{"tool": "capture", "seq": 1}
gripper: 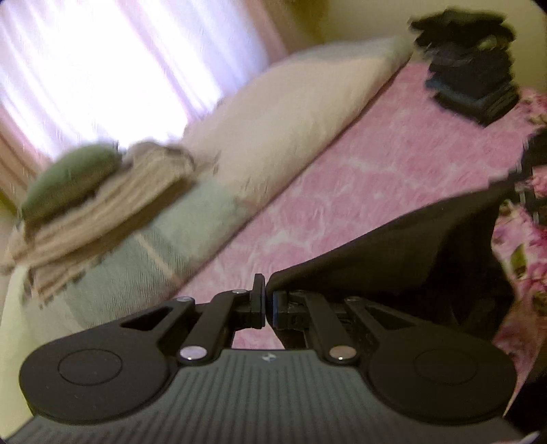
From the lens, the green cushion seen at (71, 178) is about 566 mm away.
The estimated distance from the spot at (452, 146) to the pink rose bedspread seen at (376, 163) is 240 mm.
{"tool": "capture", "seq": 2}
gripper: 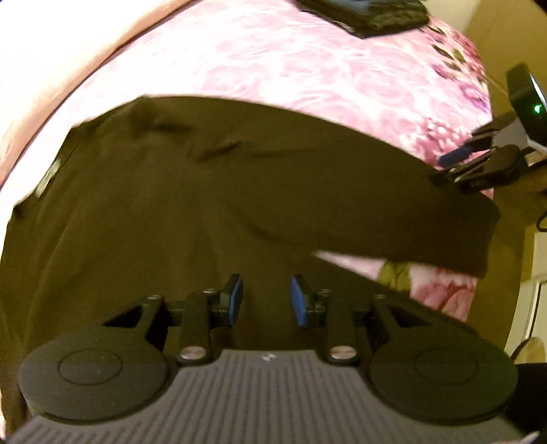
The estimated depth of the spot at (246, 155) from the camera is 270 mm.
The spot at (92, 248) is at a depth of 234 mm.
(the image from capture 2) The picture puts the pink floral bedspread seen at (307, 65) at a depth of 356 mm.
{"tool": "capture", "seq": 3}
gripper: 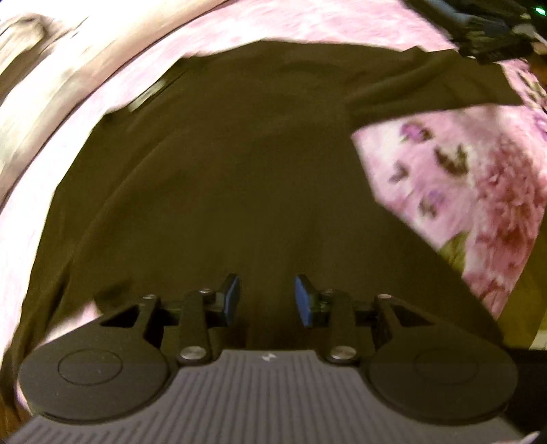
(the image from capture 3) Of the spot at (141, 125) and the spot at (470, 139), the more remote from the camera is the spot at (141, 125).
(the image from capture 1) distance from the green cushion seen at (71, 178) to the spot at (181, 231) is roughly 386 mm
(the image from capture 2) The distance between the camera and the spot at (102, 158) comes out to 278 mm.
